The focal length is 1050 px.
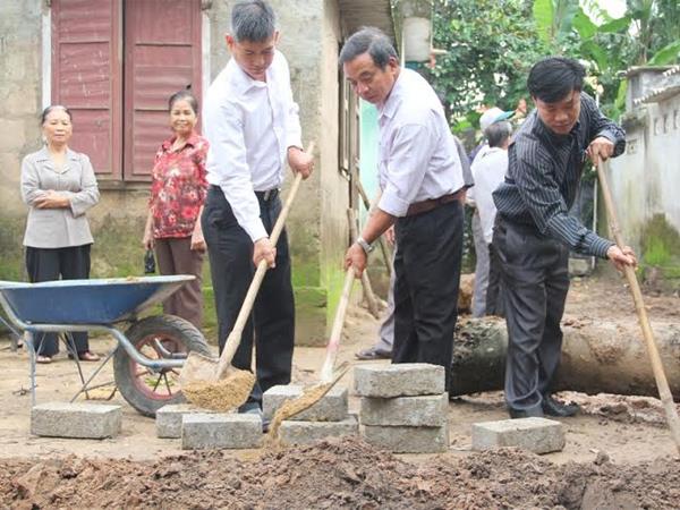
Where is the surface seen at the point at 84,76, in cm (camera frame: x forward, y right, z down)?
(888, -217, -151)

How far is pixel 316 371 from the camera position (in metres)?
7.42

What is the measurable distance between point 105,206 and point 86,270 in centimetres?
117

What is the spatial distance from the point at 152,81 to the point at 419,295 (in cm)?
461

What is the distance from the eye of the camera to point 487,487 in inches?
146

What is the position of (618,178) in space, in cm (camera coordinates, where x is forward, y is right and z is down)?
(1802, 479, -132)

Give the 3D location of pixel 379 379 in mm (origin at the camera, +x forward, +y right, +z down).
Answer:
(4531, 169, 537)

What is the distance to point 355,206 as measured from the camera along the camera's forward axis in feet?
40.9

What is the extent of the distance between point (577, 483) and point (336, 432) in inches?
44.8

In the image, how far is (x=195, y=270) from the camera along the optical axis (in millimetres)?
7254

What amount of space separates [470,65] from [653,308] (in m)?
9.28

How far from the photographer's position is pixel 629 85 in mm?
17047

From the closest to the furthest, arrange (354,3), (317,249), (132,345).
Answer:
(132,345) < (317,249) < (354,3)

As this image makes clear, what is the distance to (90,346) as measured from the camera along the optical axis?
8688 mm

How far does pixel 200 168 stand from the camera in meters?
7.09

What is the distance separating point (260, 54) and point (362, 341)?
492cm

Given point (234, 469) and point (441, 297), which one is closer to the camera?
point (234, 469)

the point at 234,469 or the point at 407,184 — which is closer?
the point at 234,469

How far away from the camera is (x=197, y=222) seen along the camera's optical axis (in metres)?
7.03

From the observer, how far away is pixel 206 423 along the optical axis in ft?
15.1

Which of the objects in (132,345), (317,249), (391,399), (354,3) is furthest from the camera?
(354,3)

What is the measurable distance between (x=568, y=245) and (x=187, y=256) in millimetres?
3151
